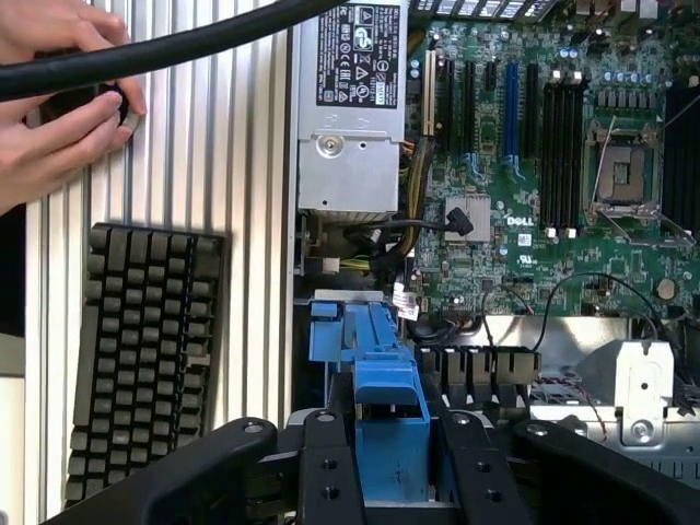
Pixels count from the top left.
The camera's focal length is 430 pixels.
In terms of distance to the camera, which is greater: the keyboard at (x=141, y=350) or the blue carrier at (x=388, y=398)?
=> The keyboard is the farther one.
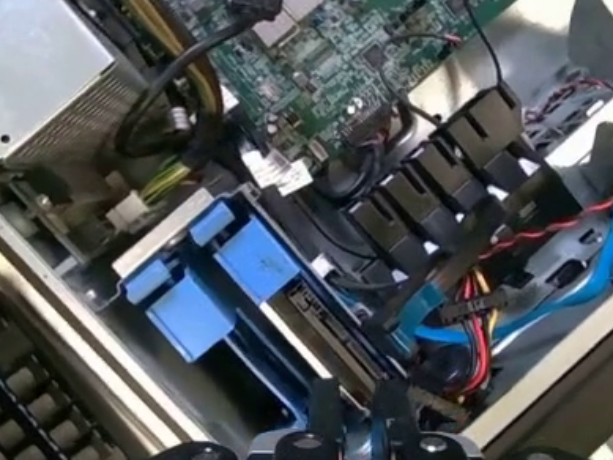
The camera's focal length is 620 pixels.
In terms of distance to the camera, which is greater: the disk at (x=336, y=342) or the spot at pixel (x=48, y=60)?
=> The disk at (x=336, y=342) is the farther one.
